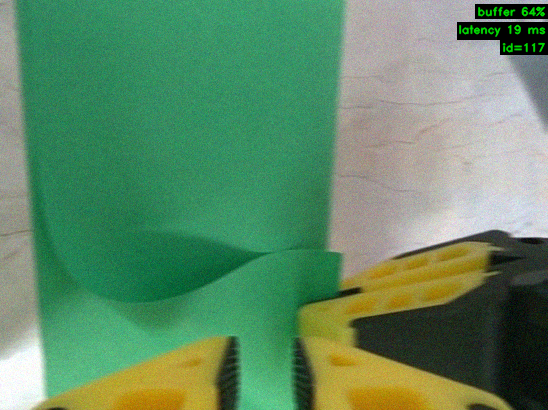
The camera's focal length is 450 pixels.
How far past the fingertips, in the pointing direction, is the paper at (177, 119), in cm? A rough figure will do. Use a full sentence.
The axial distance from the jaws to the paper at (177, 119) is 4 centimeters.

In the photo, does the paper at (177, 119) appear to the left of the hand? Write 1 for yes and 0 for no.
1

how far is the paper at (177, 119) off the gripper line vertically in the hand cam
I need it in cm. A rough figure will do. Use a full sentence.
To bring the jaws onto the paper at (177, 119) vertically in the wrist view, the gripper should travel 4 centimeters up.

